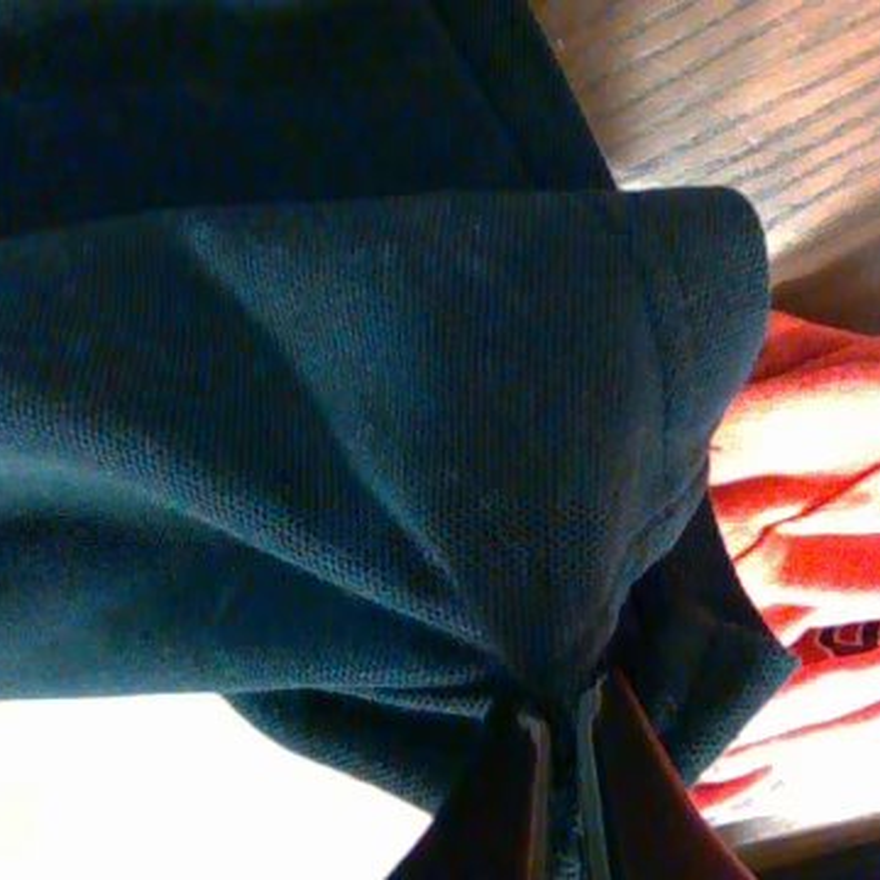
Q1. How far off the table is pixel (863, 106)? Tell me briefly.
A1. Relative to the table, the height of pixel (863, 106) is 0.000 meters.

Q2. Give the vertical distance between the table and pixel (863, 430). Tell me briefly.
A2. Measured up from the table, pixel (863, 430) is at 0.022 meters.

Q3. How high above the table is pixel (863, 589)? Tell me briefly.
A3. Pixel (863, 589) is 0.030 meters above the table.

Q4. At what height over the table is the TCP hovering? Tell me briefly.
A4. The tool tip's height over the table is 0.084 meters.

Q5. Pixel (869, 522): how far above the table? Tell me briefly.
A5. Relative to the table, the height of pixel (869, 522) is 0.023 meters.

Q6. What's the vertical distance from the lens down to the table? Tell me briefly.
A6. The camera is 0.140 meters above the table.

